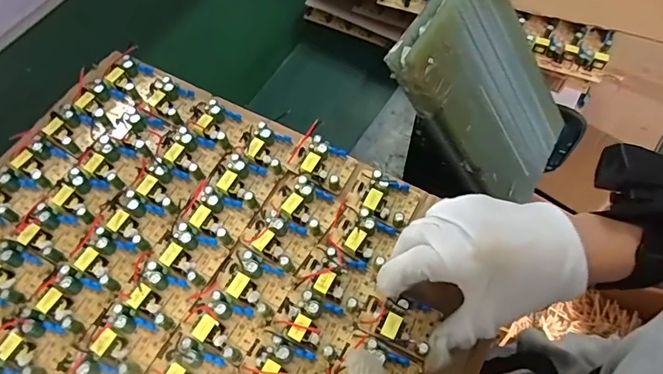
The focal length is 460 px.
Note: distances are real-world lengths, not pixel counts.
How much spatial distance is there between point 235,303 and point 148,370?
2.77 inches

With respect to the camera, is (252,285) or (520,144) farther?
(520,144)

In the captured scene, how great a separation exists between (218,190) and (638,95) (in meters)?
0.934

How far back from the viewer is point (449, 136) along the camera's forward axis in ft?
1.524

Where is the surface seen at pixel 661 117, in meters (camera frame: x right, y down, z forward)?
(0.657, -0.138, 0.925)

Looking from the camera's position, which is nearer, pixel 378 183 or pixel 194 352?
pixel 194 352

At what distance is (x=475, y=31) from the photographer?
473 mm

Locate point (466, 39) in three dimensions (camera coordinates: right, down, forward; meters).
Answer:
(0.135, -0.148, 0.465)

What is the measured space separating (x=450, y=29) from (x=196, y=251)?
1.014 ft

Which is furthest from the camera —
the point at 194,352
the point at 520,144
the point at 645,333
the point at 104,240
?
the point at 520,144

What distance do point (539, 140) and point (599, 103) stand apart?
1.463ft

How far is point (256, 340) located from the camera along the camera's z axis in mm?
316

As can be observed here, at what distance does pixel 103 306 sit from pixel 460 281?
0.248m

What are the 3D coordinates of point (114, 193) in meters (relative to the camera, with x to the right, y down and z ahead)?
(-0.175, 0.005, 0.376)

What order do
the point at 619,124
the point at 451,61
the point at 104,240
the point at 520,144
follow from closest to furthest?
the point at 104,240 → the point at 451,61 → the point at 520,144 → the point at 619,124

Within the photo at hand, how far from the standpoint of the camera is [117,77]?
1.374ft

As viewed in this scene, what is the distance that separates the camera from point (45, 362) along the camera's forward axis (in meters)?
0.313

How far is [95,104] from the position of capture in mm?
415

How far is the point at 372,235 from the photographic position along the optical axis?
0.348 m

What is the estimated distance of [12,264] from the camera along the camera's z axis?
0.339m

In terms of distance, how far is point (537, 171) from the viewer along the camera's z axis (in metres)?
0.550

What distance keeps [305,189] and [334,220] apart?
3.2cm

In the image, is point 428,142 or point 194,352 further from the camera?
point 428,142
